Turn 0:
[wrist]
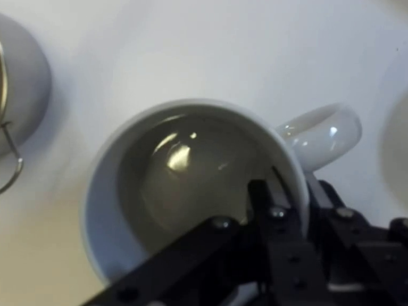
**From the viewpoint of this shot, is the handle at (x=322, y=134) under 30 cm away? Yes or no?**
Yes.

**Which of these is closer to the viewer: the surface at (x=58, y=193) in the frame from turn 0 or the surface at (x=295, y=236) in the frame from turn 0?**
surface at (x=295, y=236) in the frame from turn 0

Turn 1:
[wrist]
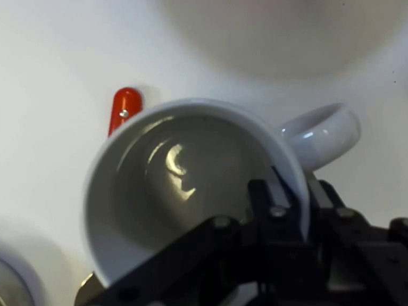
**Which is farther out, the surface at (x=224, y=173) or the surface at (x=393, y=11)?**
surface at (x=393, y=11)

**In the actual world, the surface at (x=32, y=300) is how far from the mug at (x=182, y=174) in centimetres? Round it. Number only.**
17

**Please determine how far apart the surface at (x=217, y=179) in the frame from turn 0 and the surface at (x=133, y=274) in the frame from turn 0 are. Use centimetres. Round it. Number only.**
12

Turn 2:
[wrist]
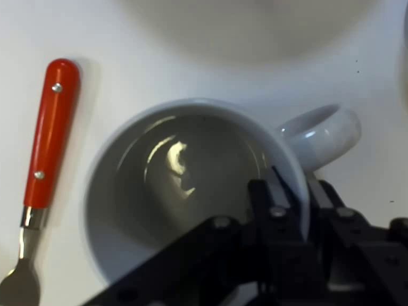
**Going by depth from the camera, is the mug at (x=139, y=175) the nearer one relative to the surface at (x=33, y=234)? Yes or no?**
Yes.

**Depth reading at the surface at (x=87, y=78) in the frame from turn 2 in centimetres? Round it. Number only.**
23

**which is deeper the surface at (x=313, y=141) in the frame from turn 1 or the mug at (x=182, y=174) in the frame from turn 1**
mug at (x=182, y=174) in the frame from turn 1

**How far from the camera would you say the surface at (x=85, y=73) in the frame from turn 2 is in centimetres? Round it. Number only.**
23

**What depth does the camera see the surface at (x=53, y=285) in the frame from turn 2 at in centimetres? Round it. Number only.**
25

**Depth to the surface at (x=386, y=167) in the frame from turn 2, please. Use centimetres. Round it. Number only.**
23

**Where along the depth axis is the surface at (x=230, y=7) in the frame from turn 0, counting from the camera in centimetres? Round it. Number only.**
24

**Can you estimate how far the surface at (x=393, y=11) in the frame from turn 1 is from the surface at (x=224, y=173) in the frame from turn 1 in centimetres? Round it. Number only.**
15

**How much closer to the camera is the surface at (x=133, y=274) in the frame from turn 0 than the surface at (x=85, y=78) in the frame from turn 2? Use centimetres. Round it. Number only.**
13

